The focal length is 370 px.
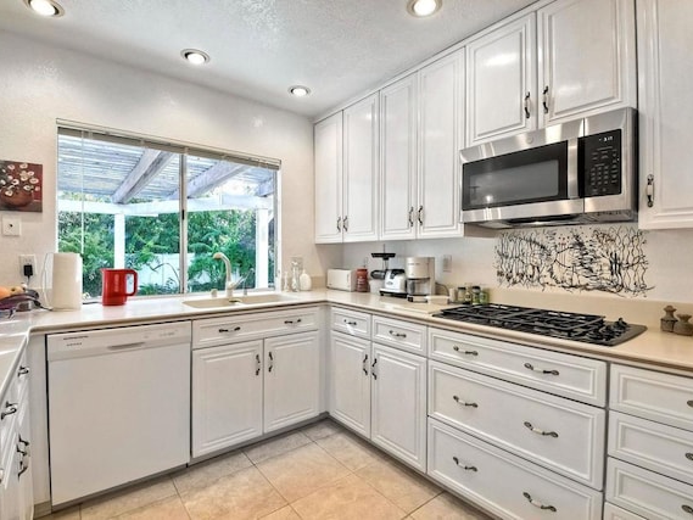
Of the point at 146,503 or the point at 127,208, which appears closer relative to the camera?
the point at 146,503

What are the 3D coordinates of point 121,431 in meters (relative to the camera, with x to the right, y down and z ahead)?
(-1.15, 0.87, 1.87)

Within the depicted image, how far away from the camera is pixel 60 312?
203 cm

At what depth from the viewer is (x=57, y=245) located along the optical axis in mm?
2229

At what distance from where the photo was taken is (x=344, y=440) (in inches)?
96.7

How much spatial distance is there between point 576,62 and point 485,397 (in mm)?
1580

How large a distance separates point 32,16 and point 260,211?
5.84ft

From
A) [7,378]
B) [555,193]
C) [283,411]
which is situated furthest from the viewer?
[283,411]

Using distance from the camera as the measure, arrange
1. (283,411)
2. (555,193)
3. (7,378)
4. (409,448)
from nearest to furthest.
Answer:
(7,378) → (555,193) → (409,448) → (283,411)

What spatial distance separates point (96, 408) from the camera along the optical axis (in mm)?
1805

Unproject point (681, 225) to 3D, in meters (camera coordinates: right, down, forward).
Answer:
(1.29, -0.13, 1.42)

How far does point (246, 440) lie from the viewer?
230 cm

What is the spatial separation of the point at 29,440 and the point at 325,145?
2693 mm

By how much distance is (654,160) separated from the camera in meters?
1.48

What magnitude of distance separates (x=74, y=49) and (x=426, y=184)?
90.5 inches

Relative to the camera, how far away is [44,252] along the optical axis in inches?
85.1

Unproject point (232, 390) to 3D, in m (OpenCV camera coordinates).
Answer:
(-0.70, 0.79, 2.24)

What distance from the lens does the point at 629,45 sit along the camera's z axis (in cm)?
153

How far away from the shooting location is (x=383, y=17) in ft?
6.35

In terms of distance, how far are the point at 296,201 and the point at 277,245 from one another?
427 millimetres

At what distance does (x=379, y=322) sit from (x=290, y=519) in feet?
3.56

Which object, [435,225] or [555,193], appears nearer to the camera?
[555,193]
